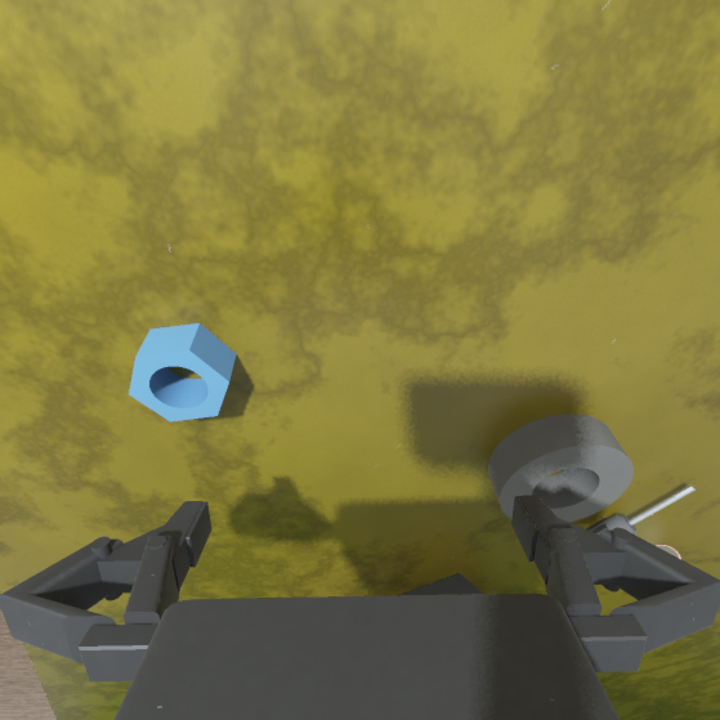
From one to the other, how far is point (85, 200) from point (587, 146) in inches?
6.07

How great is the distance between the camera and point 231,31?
113 mm

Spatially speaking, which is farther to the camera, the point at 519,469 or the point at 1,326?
the point at 519,469

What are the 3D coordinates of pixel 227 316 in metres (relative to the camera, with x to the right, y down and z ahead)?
(-0.049, -0.016, 0.165)

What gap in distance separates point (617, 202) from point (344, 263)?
0.304ft

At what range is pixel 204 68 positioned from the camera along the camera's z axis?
0.118m

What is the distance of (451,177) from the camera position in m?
0.139

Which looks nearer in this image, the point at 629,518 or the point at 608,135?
the point at 608,135

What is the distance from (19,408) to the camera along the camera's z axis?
0.186 metres

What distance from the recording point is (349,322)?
0.170 m

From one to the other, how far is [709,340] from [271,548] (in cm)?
24.5

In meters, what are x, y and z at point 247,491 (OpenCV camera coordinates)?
(-0.057, 0.068, 0.230)

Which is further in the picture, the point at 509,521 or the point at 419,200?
the point at 509,521

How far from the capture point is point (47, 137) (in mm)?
125

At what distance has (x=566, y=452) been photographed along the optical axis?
19.7 centimetres

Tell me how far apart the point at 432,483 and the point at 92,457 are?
16.6 centimetres

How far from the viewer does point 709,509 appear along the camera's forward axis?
0.270 metres
